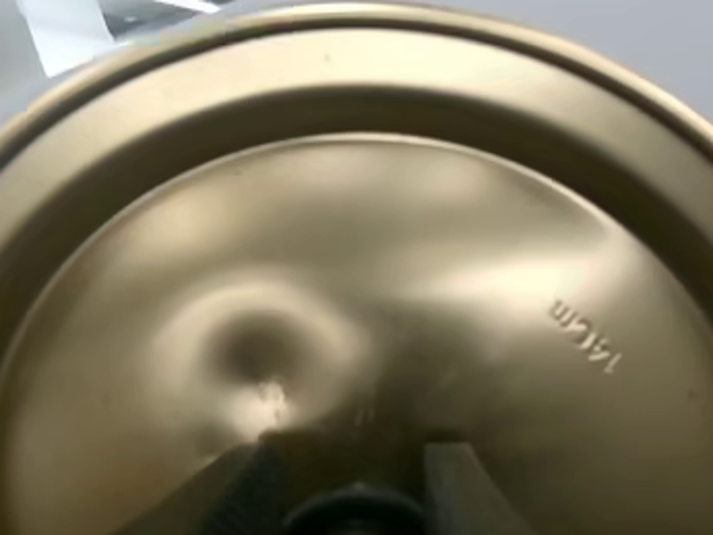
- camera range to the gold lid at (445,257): 141 mm
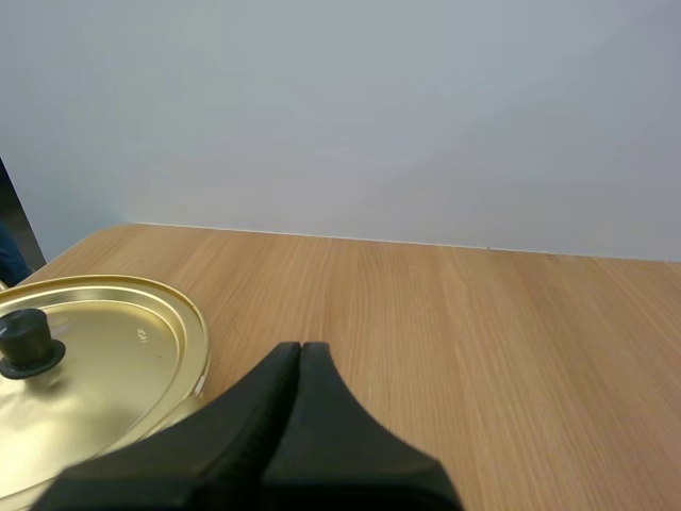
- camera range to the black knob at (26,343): 203 mm
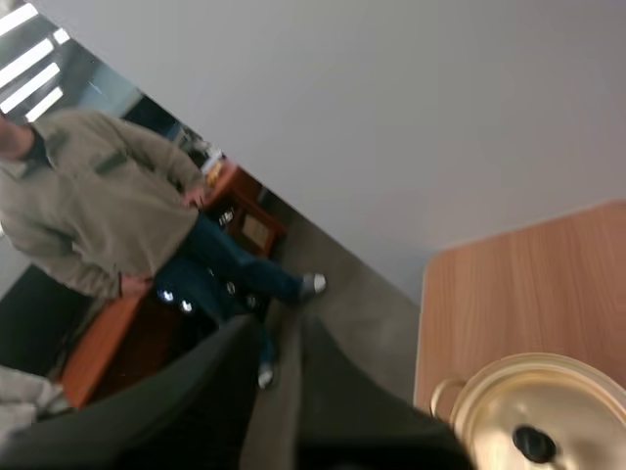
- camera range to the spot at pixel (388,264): 711 mm
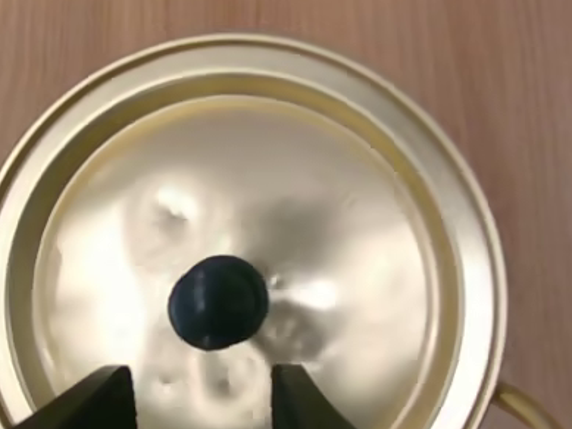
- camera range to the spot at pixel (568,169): 261 mm
